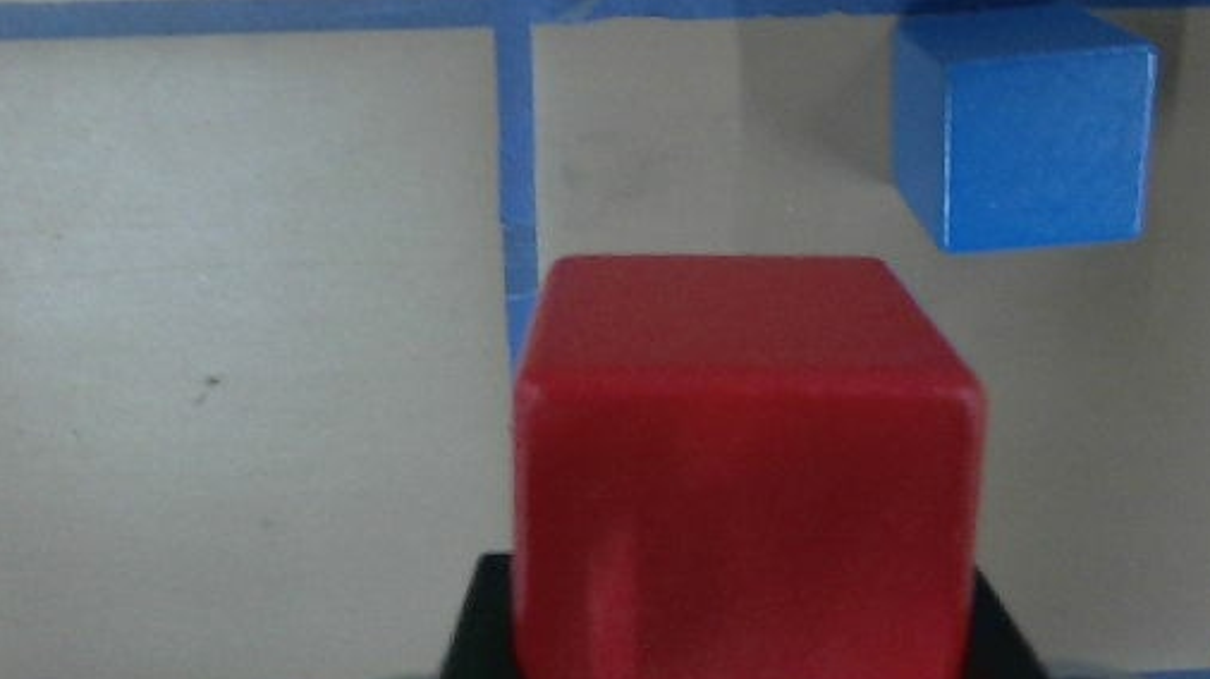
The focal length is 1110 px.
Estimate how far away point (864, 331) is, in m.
0.128
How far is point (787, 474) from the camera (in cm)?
11.5
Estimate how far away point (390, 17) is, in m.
0.293
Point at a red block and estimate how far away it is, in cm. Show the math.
Location: (752, 433)
Edge pixels: (518, 516), (972, 521)
Size in pixels = √((972 − 518)² + (521 − 516)²) = 454 px
Physical size ≈ 4.8 cm
Depth = focal length × physical size / size in pixels = 1110 × 4.8 / 454 = 11.7 cm
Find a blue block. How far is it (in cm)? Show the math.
Location: (1022, 106)
Edge pixels: (896, 133), (1151, 123)
Size in pixels = √((1151 − 896)² + (133 − 123)²) = 255 px
Physical size ≈ 6.3 cm
Depth = focal length × physical size / size in pixels = 1110 × 6.3 / 255 = 27.4 cm
